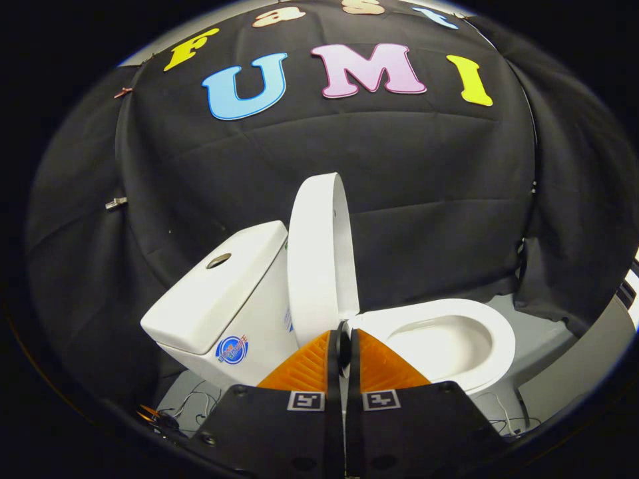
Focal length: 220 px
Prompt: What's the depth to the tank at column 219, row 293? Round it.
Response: About 23 cm.

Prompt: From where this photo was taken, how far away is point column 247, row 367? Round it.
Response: About 22 cm.

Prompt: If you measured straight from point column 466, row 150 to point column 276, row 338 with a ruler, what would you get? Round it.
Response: About 87 cm.

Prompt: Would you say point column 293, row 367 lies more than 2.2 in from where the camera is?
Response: Yes.

